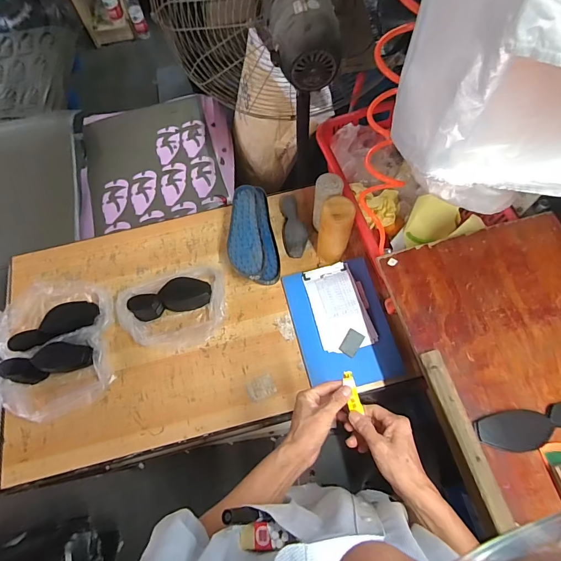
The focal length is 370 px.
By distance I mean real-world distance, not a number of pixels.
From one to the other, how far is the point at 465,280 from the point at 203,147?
4.351 ft

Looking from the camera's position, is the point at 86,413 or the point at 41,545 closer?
the point at 86,413

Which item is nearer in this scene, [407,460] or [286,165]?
[407,460]

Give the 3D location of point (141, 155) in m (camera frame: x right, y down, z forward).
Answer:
(-0.637, -0.572, 1.684)

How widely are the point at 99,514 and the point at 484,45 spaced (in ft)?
5.982

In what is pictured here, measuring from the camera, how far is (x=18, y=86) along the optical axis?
6.829 ft

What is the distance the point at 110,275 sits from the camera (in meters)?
1.030

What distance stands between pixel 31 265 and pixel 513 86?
3.858 feet

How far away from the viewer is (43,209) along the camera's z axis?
1.479 metres

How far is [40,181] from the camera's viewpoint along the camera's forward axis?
4.955 feet

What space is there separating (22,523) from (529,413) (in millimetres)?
1816

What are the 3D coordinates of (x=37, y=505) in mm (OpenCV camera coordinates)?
(-975, 902, 1476)

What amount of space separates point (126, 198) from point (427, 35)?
143.3cm

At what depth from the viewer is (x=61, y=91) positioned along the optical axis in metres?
2.064

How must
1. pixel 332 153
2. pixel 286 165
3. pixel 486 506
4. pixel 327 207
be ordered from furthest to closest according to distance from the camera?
pixel 286 165
pixel 332 153
pixel 327 207
pixel 486 506

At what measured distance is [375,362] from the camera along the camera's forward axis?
88.6cm

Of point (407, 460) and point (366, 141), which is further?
point (366, 141)

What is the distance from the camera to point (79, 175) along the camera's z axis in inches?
65.93

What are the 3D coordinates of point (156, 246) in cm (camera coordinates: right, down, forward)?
(-35.7, -9.8, 106.0)

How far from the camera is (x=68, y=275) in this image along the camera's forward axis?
3.421 feet

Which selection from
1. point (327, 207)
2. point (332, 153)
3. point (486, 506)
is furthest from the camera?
point (332, 153)

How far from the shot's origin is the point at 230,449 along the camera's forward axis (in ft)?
4.854

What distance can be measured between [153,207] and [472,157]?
4.540 feet
